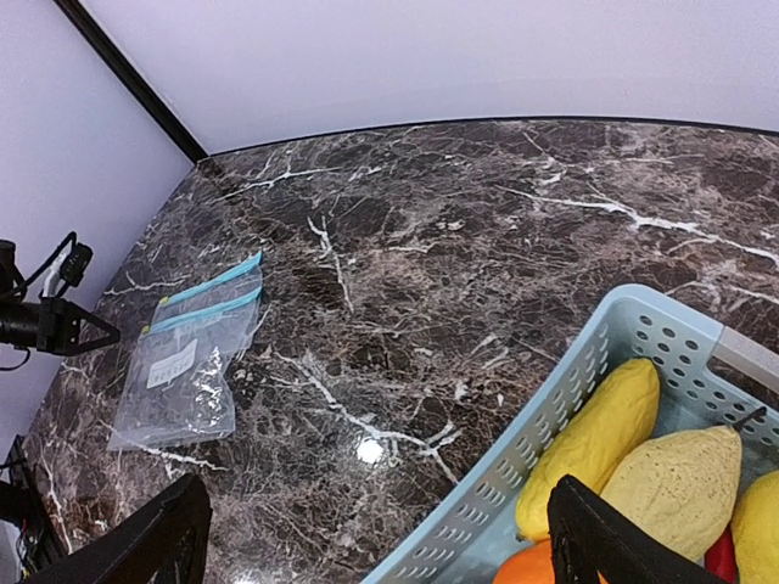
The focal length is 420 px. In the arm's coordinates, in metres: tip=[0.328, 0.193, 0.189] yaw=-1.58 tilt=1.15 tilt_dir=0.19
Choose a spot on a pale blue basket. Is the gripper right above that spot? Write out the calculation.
Pale blue basket: pixel (466, 538)
Where the gripper would land: (495, 536)
Gap right in the picture ≈ -0.014 m
Gap up in the picture ≈ 0.000 m
Picture right, in the arm's axes = (cos(yaw), sin(yaw)) = (cos(-1.58), sin(-1.58)) = (-0.009, -1.000)
Picture up, in the arm's axes = (-sin(yaw), cos(yaw)) = (1.000, -0.009)
Move = gap right · picture right + gap up · picture up = -0.014 · (-0.009, -1.000) + 0.000 · (1.000, -0.009) = (0.000, 0.014) m
Target = tip + move = (0.328, 0.193) + (0.000, 0.014) = (0.328, 0.207) m
Length of the move = √(0.000² + 0.014²) = 0.014 m
Lined up (within 0.02 m)? 0.014 < 0.02, so yes
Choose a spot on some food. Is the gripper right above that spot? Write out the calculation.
Food: pixel (617, 419)
Where the gripper would land: (495, 536)
Gap right in the picture ≈ 0.082 m
Gap up in the picture ≈ 0.048 m
Picture right, in the arm's axes = (cos(yaw), sin(yaw)) = (cos(-1.58), sin(-1.58)) = (-0.009, -1.000)
Picture up, in the arm's axes = (-sin(yaw), cos(yaw)) = (1.000, -0.009)
Move = gap right · picture right + gap up · picture up = 0.082 · (-0.009, -1.000) + 0.048 · (1.000, -0.009) = (0.047, -0.082) m
Target = tip + move = (0.328, 0.193) + (0.047, -0.082) = (0.375, 0.111) m
Length of the move = √(0.047² + (-0.082)²) = 0.095 m
Lined up (within 0.02 m)? 0.095 ≥ 0.02, so no
